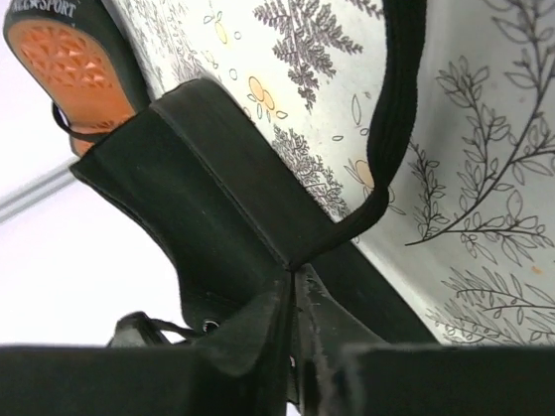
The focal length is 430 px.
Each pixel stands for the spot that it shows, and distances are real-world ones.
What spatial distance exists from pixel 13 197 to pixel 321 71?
31.84 inches

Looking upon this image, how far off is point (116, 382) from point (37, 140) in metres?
0.77

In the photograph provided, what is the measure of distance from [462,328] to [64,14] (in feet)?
0.90

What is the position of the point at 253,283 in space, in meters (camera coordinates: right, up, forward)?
(-0.009, -0.030, 0.169)

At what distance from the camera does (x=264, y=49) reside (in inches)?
5.45

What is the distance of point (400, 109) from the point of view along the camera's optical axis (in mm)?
92

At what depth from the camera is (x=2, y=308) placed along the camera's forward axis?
733 millimetres

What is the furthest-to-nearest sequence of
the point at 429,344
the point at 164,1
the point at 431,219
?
1. the point at 164,1
2. the point at 429,344
3. the point at 431,219

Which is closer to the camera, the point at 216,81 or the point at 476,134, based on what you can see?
the point at 476,134

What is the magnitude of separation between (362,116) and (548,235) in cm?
5.2

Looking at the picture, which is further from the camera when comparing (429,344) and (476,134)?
(429,344)

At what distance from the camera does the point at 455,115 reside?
0.272ft

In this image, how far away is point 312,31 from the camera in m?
0.11

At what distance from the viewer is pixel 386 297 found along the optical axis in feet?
0.51

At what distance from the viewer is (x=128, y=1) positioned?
0.25m

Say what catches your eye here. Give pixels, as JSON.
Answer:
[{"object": "flat black lace", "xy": [393, 126]}]

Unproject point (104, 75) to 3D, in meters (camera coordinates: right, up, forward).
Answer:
(-0.120, 0.092, 0.306)

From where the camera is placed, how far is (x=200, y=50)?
0.19 metres
